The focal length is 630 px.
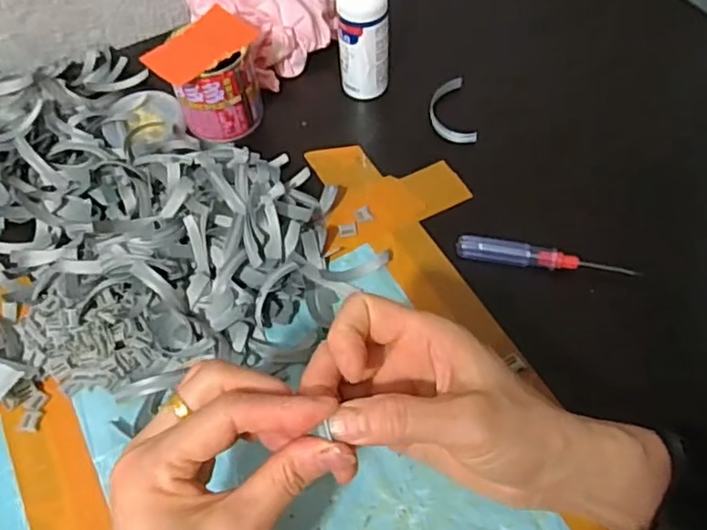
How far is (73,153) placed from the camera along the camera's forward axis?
19.83 inches

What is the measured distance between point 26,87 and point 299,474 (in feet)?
1.35

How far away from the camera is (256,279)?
431 mm

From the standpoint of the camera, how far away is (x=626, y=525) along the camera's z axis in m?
0.30

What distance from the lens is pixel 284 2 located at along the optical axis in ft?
1.75

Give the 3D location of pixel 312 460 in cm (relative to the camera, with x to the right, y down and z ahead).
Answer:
(-1.7, 8.2, 26.6)

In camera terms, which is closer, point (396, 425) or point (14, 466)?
point (396, 425)

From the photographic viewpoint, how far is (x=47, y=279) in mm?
448

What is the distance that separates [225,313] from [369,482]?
14.0 centimetres

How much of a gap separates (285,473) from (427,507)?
127 millimetres

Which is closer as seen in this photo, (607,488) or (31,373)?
(607,488)

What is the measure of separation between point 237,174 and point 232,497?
0.26m

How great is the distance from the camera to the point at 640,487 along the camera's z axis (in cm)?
29.6

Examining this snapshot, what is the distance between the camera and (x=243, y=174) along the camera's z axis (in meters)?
0.46

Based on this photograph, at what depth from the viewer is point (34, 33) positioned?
54.9 cm

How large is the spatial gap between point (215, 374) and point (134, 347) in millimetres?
161

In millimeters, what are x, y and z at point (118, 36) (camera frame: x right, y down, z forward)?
(-219, -213, 590)

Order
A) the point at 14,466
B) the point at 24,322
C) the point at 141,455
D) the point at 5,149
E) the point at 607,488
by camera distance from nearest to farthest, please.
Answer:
the point at 141,455, the point at 607,488, the point at 14,466, the point at 24,322, the point at 5,149

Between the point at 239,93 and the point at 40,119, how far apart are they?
0.528ft

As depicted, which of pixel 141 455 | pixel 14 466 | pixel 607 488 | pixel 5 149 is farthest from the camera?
pixel 5 149

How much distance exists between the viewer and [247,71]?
0.48m

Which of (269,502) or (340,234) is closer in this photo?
(269,502)

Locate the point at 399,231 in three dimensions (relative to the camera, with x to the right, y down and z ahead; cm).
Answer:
(3.4, -2.4, 46.1)
